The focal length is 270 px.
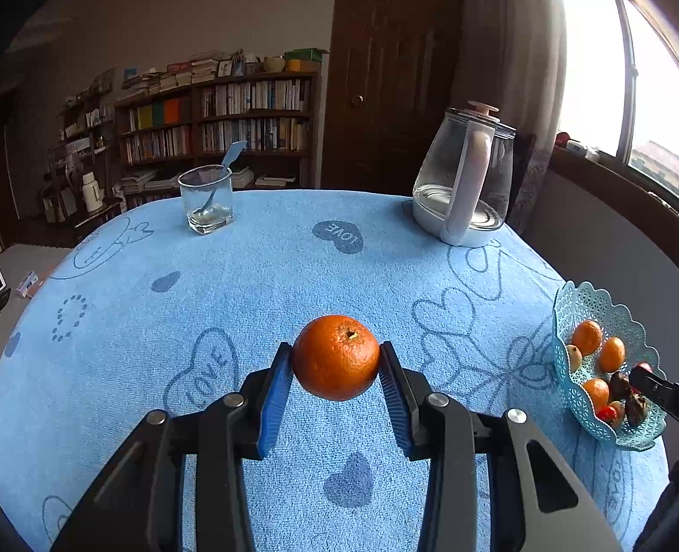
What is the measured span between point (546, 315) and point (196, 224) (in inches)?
18.24

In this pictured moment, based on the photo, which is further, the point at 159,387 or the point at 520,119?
the point at 520,119

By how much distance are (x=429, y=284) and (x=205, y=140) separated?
6.134 feet

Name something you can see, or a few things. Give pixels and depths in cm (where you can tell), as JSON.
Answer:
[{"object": "orange", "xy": [336, 357], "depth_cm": 10.1}, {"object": "blue tablecloth", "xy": [251, 298], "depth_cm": 23.5}, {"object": "light blue fruit basket", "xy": [601, 307]}, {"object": "glass cup", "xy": [206, 198]}, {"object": "glass kettle", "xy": [465, 180]}, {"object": "blue spoon", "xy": [233, 152], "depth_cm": 26.2}]

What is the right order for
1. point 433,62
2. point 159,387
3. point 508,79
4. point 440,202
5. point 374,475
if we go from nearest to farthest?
point 374,475
point 159,387
point 440,202
point 508,79
point 433,62

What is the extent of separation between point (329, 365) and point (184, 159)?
2.112 m

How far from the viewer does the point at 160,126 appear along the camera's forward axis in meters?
1.407

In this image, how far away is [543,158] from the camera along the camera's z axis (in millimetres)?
768

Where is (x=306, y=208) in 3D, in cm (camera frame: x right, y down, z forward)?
(-4.9, -10.1, 39.2)

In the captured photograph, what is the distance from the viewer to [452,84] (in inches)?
48.54

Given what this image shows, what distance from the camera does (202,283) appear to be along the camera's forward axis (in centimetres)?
24.2

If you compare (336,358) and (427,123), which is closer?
(336,358)

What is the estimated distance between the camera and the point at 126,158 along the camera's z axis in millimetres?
1537

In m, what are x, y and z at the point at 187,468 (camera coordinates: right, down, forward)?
(-0.095, 0.121, 0.116)

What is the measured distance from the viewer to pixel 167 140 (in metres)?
1.503

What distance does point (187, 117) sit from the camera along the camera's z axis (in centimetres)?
140.3

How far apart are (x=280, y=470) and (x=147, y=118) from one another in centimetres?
230.5

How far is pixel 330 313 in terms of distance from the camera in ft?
0.756
